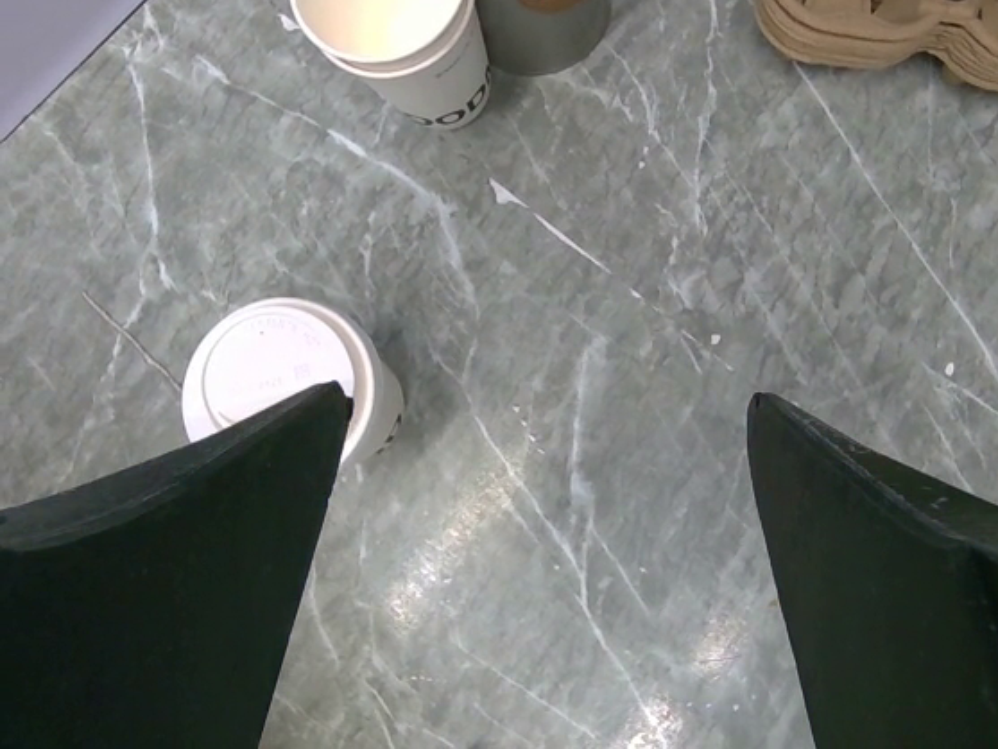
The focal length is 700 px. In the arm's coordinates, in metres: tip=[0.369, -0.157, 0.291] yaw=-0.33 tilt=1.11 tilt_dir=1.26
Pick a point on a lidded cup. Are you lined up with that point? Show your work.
Lidded cup: pixel (278, 377)
Going straight down, the gripper lands at: (581, 459)
Gap right in the image: about -0.132 m
Gap up in the image: about 0.030 m
Image right, in the arm's axes = (cos(yaw), sin(yaw)) = (cos(-0.33), sin(-0.33)) = (0.946, -0.324)
Image up, in the arm's axes = (-sin(yaw), cos(yaw)) = (0.324, 0.946)
Move = gap right * image right + gap up * image up = -0.132 * (0.946, -0.324) + 0.030 * (0.324, 0.946) = (-0.115, 0.071) m
Goal = tip + move = (0.369, -0.157) + (-0.115, 0.071) = (0.254, -0.086) m
Distance to move = sqrt((-0.115)^2 + 0.071^2) = 0.135 m
Lined up (within 0.02 m)? 0.135 >= 0.02, so no
